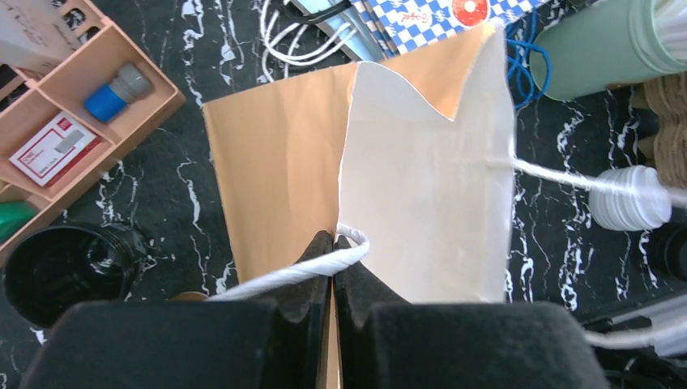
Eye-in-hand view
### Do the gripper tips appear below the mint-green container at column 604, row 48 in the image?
Yes.

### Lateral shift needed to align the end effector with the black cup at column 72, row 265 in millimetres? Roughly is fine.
Roughly 257 millimeters left for the black cup at column 72, row 265.

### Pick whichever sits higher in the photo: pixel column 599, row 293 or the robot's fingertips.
The robot's fingertips are higher in the photo.

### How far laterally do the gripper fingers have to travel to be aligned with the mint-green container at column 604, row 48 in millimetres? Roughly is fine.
Just about 298 millimeters right.

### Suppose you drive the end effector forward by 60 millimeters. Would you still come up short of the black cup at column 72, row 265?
yes

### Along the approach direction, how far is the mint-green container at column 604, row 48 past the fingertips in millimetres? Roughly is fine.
Close to 290 millimeters.

